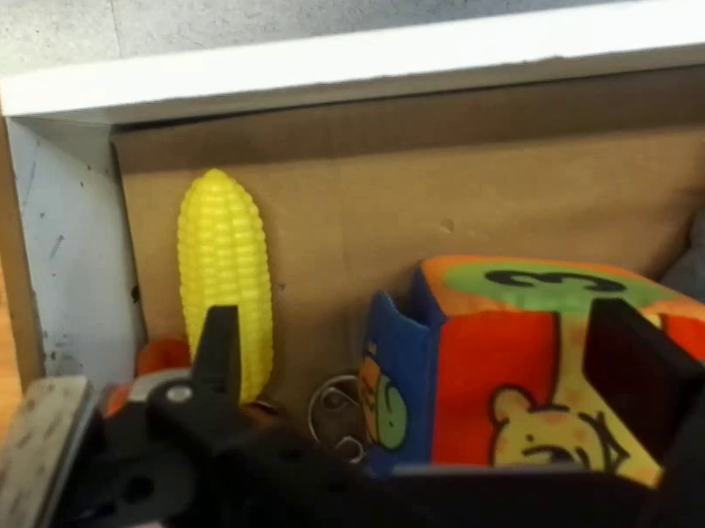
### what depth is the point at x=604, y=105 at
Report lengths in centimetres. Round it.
23

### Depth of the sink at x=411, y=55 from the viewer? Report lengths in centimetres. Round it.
18

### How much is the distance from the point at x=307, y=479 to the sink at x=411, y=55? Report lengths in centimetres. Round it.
13

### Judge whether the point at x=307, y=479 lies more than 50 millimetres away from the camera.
yes

